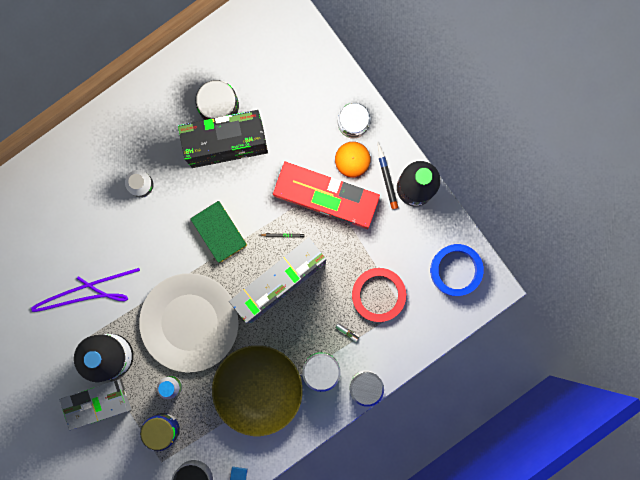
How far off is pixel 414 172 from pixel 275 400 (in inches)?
21.95

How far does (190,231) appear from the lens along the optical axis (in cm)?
364.8

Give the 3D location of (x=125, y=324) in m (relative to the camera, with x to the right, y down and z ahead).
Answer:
(-0.387, 0.168, 3.640)

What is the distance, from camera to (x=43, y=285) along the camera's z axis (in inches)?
143.45

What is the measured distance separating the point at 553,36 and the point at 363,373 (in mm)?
1349

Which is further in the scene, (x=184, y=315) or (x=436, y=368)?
(x=436, y=368)

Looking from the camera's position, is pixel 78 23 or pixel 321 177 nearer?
pixel 321 177

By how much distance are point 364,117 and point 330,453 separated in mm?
1189

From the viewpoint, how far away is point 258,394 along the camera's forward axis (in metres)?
3.630

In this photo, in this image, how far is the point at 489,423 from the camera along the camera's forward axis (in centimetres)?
440.1

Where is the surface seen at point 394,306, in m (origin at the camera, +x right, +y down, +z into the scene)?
(0.147, 0.131, 3.617)

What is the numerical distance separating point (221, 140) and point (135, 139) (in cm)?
28.3

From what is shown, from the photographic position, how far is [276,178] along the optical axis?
3.652m

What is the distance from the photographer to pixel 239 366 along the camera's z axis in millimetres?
3625

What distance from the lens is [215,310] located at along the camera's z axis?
3636 mm

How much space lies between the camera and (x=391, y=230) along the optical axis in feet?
11.968

